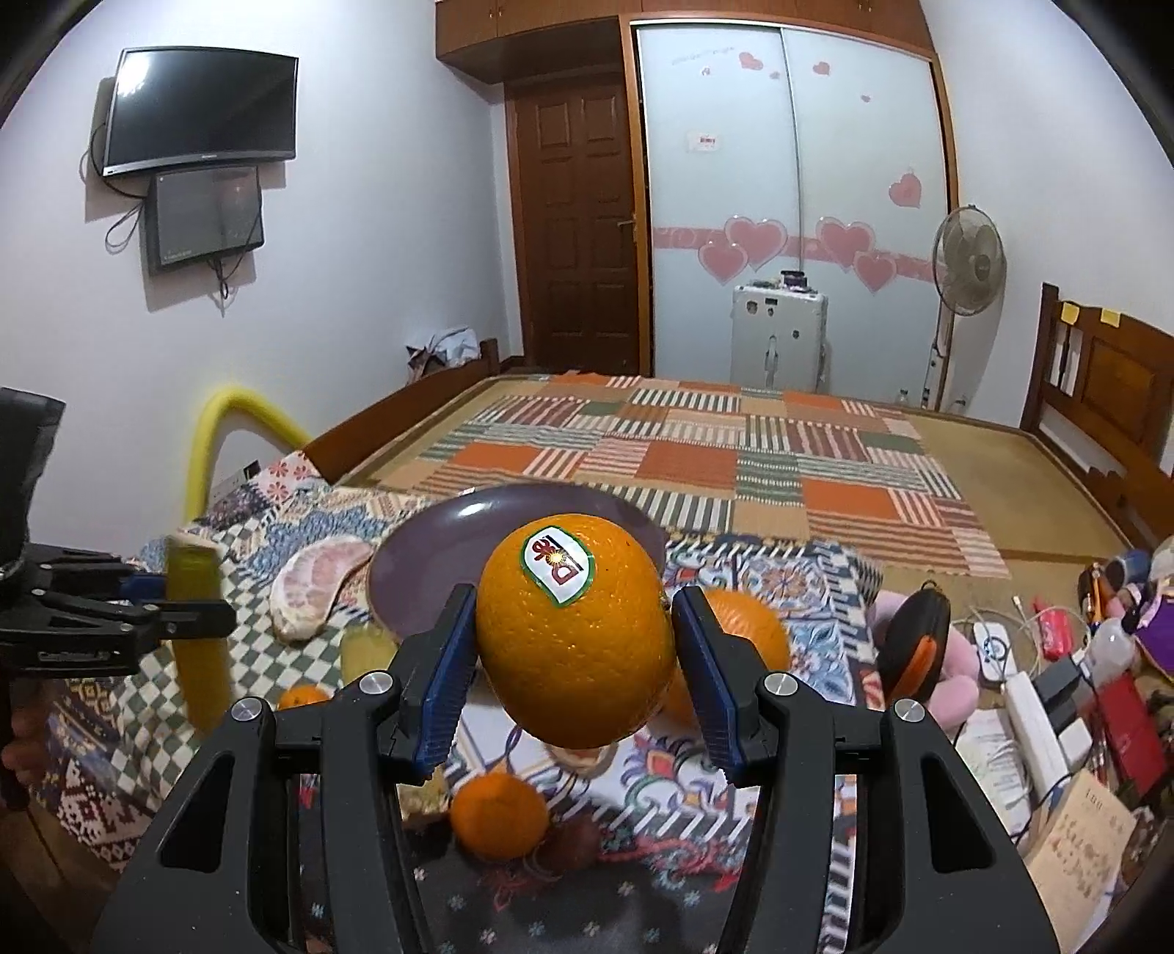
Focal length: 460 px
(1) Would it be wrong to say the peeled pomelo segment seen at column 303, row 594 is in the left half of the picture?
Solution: No
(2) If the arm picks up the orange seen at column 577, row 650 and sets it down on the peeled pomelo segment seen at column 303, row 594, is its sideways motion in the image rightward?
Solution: No
